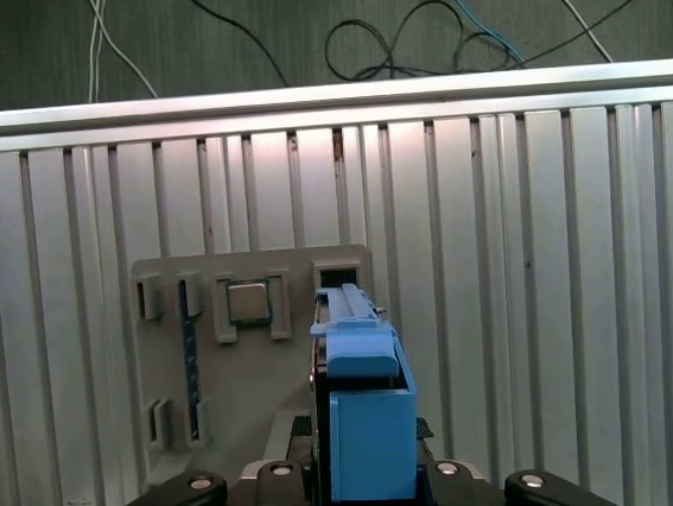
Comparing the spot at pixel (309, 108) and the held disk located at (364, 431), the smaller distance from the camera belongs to the held disk located at (364, 431).
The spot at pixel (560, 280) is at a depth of 42 centimeters.
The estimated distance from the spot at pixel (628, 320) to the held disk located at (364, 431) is 40 centimeters.
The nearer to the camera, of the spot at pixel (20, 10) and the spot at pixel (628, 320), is the spot at pixel (628, 320).
